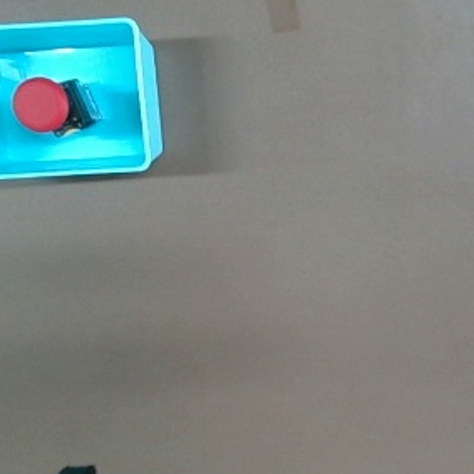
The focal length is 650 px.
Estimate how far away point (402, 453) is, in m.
0.592
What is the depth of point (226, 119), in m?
0.540
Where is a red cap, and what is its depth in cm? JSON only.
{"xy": [41, 101], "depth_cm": 45.7}
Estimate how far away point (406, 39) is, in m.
0.532
